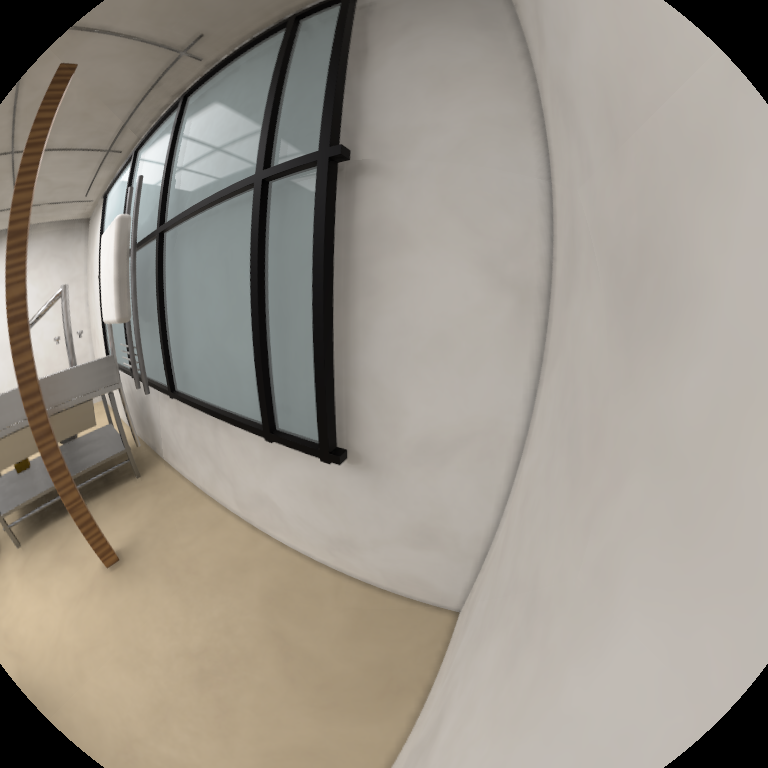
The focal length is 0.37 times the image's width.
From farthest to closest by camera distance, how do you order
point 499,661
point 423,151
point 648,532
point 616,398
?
1. point 423,151
2. point 499,661
3. point 616,398
4. point 648,532

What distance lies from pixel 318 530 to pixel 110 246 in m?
2.108

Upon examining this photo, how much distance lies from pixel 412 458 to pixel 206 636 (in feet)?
4.312

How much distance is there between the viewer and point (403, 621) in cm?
101.9

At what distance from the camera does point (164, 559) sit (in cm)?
111.6

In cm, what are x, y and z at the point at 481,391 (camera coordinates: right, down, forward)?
(26.4, 2.0, 74.4)

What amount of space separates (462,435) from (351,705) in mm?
1177

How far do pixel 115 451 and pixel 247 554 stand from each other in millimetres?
1482

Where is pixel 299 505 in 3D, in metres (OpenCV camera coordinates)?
(-0.402, 0.577, 1.237)

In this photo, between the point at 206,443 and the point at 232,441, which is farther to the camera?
the point at 206,443

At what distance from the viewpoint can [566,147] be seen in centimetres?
30.8

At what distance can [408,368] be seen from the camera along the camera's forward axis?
81.4 centimetres

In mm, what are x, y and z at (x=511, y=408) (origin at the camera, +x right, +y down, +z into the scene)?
(345, 66, 721)

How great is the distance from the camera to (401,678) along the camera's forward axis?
0.729 meters

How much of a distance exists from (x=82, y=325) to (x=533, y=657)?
552.4 cm

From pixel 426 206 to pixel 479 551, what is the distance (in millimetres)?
1145

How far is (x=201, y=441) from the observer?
4.962 ft

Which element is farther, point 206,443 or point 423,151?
point 206,443

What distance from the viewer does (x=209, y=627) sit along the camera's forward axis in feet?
2.698

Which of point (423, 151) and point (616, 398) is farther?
point (423, 151)

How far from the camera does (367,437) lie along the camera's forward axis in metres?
0.945

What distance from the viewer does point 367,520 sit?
3.521ft

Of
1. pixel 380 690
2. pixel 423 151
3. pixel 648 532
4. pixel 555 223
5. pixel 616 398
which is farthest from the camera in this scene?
pixel 380 690
